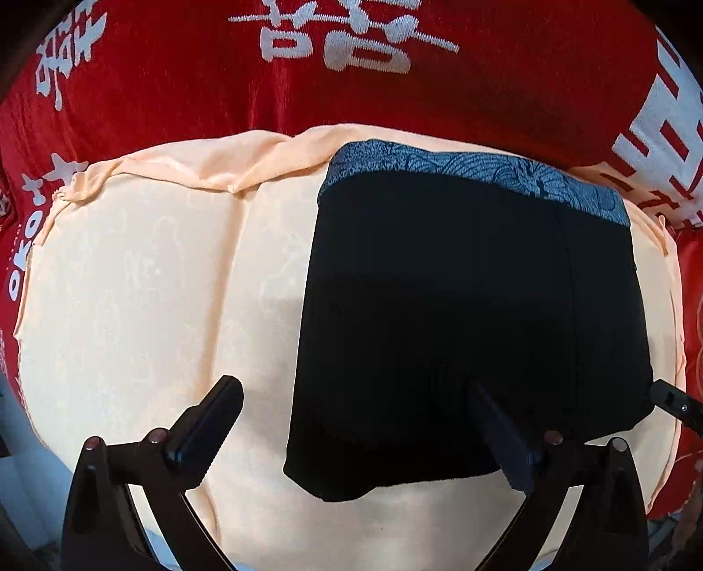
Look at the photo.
1. Is point [239, 430] farther from the camera than point [335, 272], or is it the other way around?
Point [239, 430]
2. From point [545, 116], how far is the peach cloth seen at [145, 281]? Roughly is fine.
39 cm
